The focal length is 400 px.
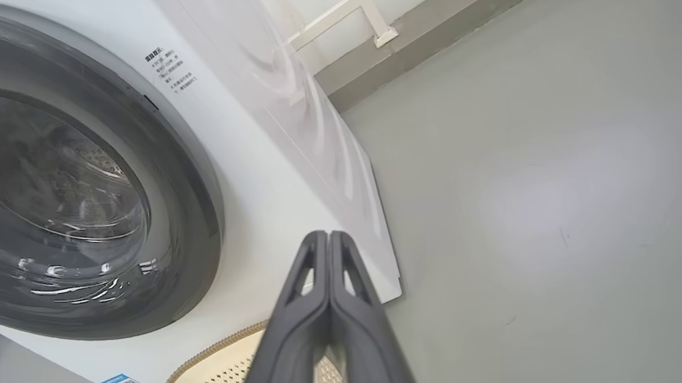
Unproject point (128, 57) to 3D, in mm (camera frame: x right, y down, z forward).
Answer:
(-202, -128, 362)

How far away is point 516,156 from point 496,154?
0.038 m

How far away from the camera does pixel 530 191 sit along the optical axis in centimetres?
61.4

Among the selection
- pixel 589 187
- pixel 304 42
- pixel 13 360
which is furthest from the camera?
pixel 13 360

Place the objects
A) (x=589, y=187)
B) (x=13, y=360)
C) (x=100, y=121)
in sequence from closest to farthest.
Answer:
1. (x=100, y=121)
2. (x=589, y=187)
3. (x=13, y=360)

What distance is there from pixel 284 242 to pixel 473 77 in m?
0.649

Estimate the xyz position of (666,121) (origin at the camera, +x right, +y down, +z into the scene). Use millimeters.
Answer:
(446, -96, 558)

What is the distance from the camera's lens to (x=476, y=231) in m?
0.619

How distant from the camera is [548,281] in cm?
50.4

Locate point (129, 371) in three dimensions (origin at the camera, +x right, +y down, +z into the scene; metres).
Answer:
(-0.364, 0.311, 0.671)

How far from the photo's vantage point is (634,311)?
42.9 cm

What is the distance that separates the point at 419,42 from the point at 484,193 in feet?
1.861

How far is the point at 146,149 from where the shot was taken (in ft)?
1.214

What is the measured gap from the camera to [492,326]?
0.505 metres

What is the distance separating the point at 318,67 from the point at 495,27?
1.612 ft

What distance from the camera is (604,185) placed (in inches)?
21.60

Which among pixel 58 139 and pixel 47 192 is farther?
pixel 47 192

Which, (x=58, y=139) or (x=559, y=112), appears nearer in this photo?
(x=58, y=139)

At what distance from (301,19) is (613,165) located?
2.779 feet

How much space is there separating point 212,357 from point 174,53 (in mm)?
433

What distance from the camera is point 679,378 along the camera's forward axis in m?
0.371

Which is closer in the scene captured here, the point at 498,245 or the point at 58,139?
the point at 58,139

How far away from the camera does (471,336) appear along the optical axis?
511 mm
